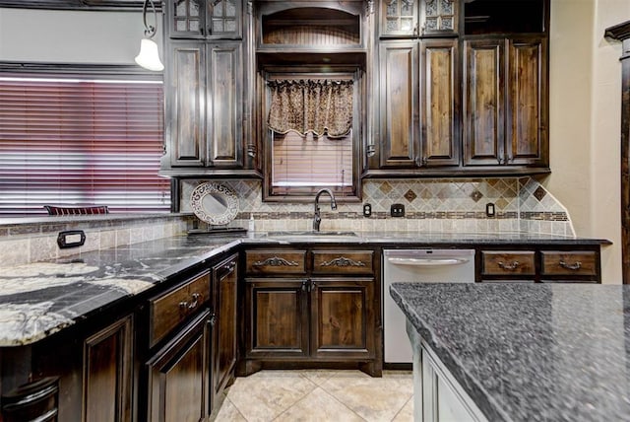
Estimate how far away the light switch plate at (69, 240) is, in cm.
133.9
